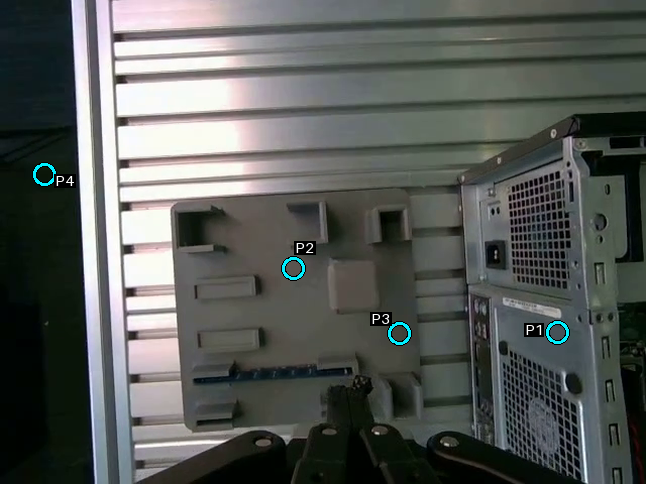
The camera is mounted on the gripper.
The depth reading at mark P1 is 230 millimeters.
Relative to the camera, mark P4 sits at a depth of 1185 millimeters.
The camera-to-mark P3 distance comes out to 367 millimeters.
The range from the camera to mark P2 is 364 millimeters.
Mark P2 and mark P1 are 213 millimeters apart.
